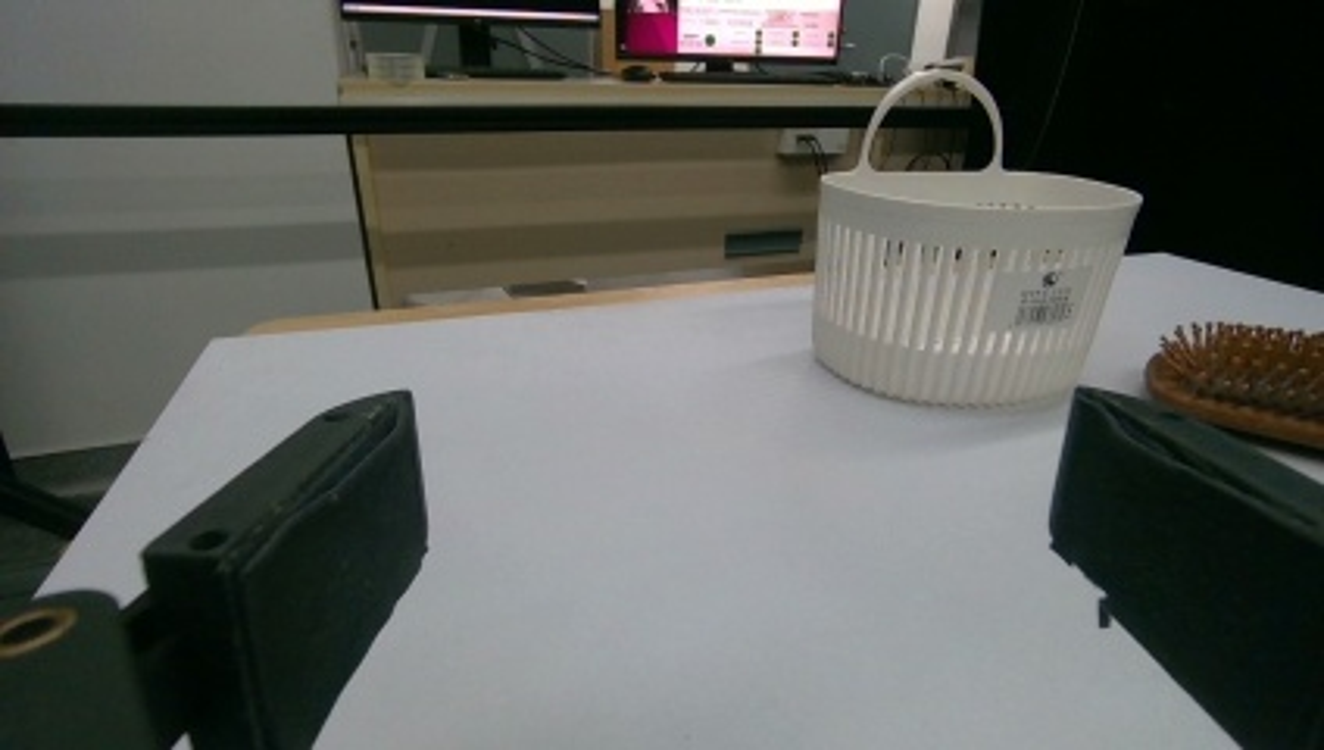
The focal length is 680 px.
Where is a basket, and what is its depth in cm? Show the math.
Pixel: (966, 289)
Endpoints: (818, 198), (1107, 298)
Apparent span = sqrt((1107 - 818)**2 + (298 - 198)**2) = 306 px
Real span ~ 15.1 cm
Depth = focal length * real span / apparent span = 680 * 15.1 / 306 = 33.6 cm
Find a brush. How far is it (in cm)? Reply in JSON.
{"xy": [1241, 376], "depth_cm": 33.1}
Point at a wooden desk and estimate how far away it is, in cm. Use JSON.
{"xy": [594, 173], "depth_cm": 147.6}
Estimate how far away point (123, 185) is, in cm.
118.2
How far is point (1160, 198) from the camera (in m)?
1.41
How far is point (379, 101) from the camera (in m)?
1.24
